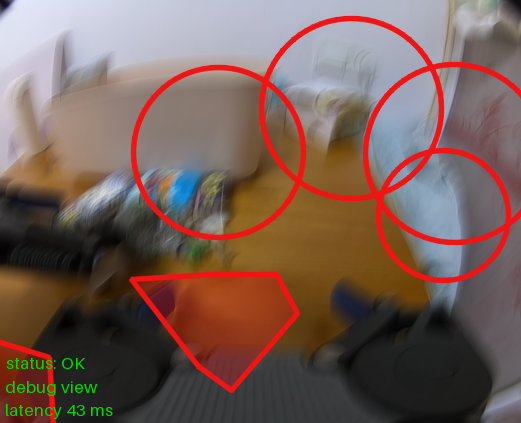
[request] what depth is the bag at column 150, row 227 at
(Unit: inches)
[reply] Roughly 7.1 inches
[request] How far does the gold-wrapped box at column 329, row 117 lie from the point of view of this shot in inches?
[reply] Roughly 13.2 inches
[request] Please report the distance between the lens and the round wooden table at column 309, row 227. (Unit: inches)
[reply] Roughly 8.9 inches
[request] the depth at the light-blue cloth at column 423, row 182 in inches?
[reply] Roughly 15.8 inches
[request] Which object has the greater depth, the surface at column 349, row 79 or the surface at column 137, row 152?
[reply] The surface at column 349, row 79
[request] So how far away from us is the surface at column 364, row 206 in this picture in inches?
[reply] Roughly 10.1 inches
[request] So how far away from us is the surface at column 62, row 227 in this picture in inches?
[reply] Roughly 4.6 inches
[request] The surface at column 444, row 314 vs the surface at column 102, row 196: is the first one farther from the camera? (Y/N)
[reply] N
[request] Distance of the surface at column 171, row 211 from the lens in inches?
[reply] Roughly 7.6 inches
